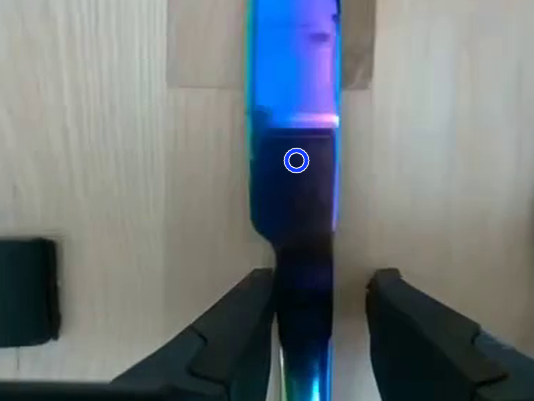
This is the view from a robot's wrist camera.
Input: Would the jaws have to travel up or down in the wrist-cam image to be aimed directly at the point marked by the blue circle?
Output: up
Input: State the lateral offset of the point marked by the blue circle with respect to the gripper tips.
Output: left by 0.006 m
